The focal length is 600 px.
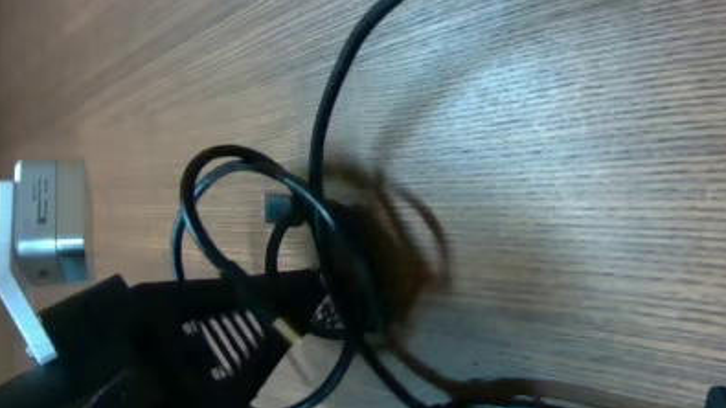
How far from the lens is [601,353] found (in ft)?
0.620

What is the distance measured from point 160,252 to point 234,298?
0.640 ft

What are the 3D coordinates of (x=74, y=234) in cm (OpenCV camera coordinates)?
(-10.8, 1.1, 23.8)

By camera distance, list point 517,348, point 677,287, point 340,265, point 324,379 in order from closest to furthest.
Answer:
point 677,287 < point 517,348 < point 340,265 < point 324,379

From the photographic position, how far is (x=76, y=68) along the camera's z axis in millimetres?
515

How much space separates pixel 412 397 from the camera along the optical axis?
0.837 ft

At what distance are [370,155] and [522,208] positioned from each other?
0.264 ft

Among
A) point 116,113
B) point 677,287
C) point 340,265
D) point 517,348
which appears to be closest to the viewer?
point 677,287

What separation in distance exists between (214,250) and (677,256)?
0.611 feet

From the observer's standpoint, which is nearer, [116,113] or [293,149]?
[293,149]

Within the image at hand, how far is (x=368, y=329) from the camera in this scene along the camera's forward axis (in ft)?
0.868

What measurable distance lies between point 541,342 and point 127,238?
35.5 centimetres

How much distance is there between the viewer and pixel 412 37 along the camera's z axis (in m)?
0.238

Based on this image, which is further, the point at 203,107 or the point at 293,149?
the point at 203,107

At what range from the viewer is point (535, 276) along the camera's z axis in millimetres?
205

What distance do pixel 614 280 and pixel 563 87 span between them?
65 mm

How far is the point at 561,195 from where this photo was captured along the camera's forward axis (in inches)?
7.66

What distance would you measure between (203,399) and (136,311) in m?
0.040

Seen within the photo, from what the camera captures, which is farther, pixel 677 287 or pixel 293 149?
pixel 293 149

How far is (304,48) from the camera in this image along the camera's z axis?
0.290 metres

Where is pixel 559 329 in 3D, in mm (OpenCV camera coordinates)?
(68, 43, 200)

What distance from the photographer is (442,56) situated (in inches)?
8.96

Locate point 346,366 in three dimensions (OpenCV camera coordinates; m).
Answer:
(-0.007, 0.073, 0.271)
